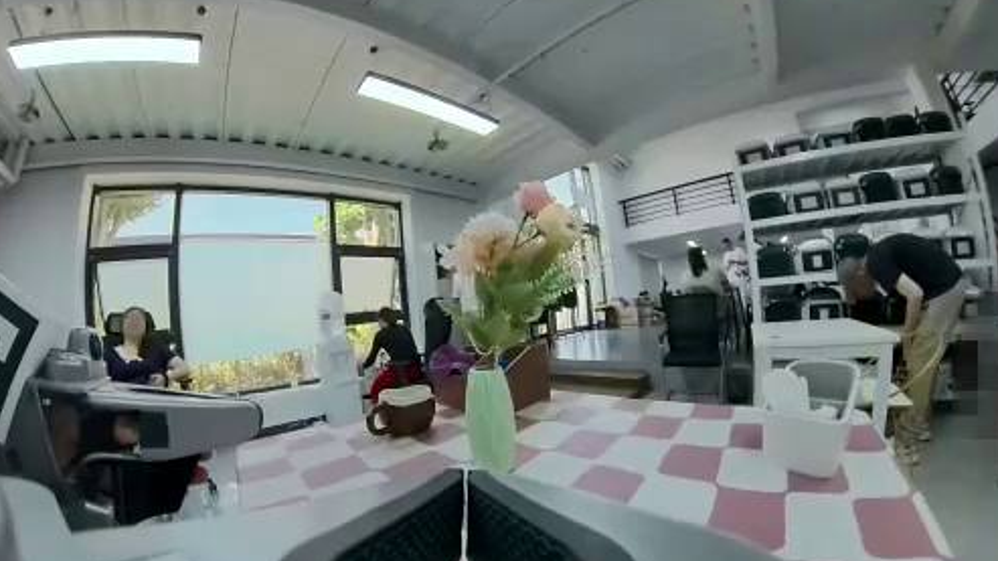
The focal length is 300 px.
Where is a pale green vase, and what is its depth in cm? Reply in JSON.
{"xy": [490, 416], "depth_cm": 31.7}
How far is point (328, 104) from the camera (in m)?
2.166
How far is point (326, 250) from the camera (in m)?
3.341
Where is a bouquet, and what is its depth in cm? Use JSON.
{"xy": [509, 268], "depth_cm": 30.7}
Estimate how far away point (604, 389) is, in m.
2.936
